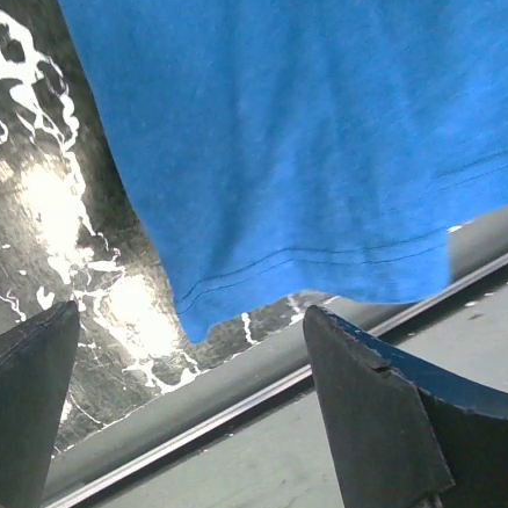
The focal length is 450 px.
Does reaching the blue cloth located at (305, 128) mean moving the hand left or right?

Right.

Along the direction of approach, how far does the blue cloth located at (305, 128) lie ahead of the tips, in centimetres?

7 cm.

